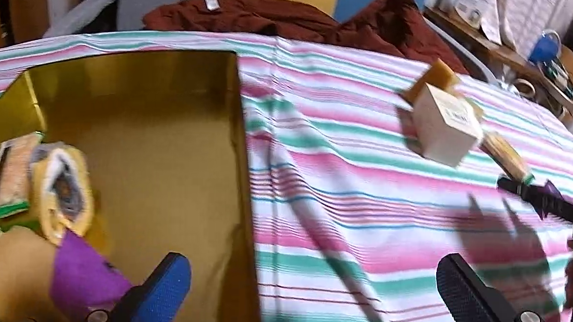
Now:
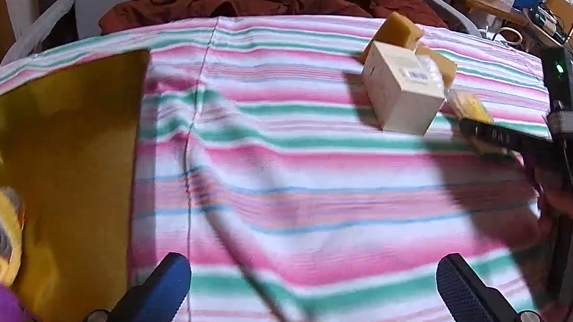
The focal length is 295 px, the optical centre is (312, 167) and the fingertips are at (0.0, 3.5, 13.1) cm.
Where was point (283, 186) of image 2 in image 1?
[353, 191]
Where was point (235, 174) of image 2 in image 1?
[312, 176]
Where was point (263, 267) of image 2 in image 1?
[344, 252]
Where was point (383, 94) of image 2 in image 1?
[429, 128]
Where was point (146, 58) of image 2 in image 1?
[231, 61]
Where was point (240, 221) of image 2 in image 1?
[324, 213]
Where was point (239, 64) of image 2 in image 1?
[302, 83]
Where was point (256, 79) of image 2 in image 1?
[319, 99]
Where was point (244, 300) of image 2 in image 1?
[326, 278]
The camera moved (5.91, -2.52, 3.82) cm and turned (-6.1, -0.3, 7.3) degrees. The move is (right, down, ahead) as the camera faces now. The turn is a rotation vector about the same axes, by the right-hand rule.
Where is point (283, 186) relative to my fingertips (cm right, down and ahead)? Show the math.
Match in image 1: (353, 191)
Lens distortion: small
Without the rotation = (353, 191) rotated by (6.1, 0.3, -7.3) degrees = (355, 154)
Shift in x = 355 - 283 = 72 px
Pixels from centre = 355 - 312 = 43 px
Depth = (focal length * move right - pixels from centre * move ahead) / shift = (295 * 5.91 - 43 * 3.82) / 72 = (1743.45 - 164.26) / 72 = 1579.19 / 72 = 21.9 cm
Right of the camera = (x - centre x) * depth / focal length = (283 - 312) * 21.9 / 295 = -2.2 cm
Down from the camera = (y - centre y) * depth / focal length = (186 - 167) * 21.9 / 295 = 1.4 cm
From the fingertips = (right, down, depth) - fingertips = (-2.2, 1.4, 21.9) - (0.0, 3.5, 13.1) = (-2.2, -2.1, 8.8) cm
If I closed now, would that point be between the fingertips? no
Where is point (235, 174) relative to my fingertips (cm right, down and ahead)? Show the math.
Match in image 1: (312, 176)
Lens distortion: small
Without the rotation = (312, 176) rotated by (6.1, 0.3, -7.3) degrees = (313, 144)
Shift in x = 313 - 235 = 78 px
Pixels from centre = 313 - 312 = 1 px
Depth = (focal length * move right - pixels from centre * move ahead) / shift = (295 * 5.91 - 1 * 3.82) / 78 = (1743.45 - 3.82) / 78 = 1739.63 / 78 = 22.3 cm
Right of the camera ~ -6.0 cm
Down from the camera ~ 0.5 cm
From the fingertips = (right, down, depth) - fingertips = (-6.0, 0.5, 22.3) - (0.0, 3.5, 13.1) = (-6.0, -3.0, 9.2) cm
If I closed now, would that point be between the fingertips? no
